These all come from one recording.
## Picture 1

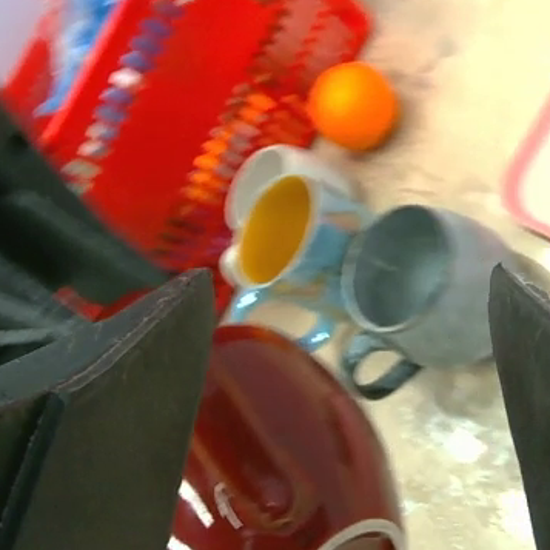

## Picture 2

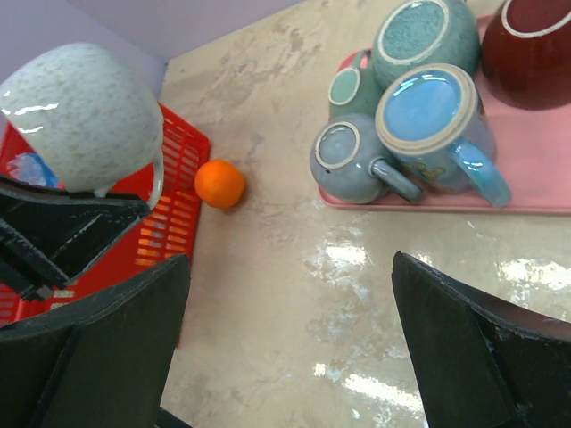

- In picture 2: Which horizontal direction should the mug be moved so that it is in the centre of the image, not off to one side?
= left
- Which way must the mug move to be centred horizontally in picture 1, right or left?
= left
